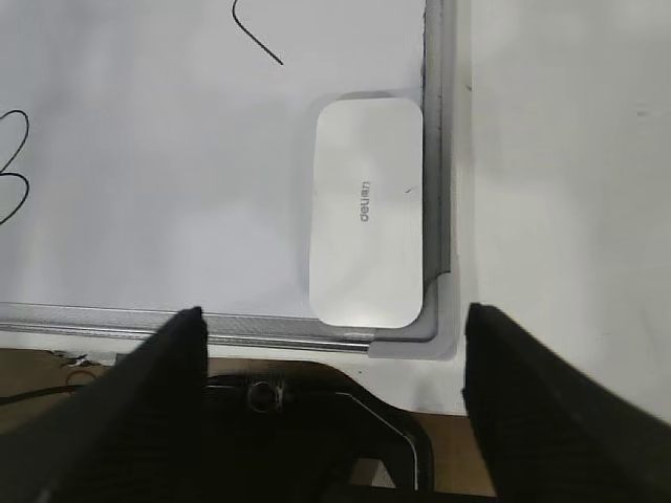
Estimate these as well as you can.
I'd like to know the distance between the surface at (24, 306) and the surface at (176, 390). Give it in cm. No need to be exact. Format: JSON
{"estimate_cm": 30}
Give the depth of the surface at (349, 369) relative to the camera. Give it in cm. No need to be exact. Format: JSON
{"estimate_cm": 30}
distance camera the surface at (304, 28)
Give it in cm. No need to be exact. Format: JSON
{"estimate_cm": 35}
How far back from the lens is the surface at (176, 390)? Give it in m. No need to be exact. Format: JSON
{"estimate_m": 0.10}
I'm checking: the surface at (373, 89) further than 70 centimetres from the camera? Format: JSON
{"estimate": false}
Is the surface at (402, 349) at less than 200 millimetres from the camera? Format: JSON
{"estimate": false}
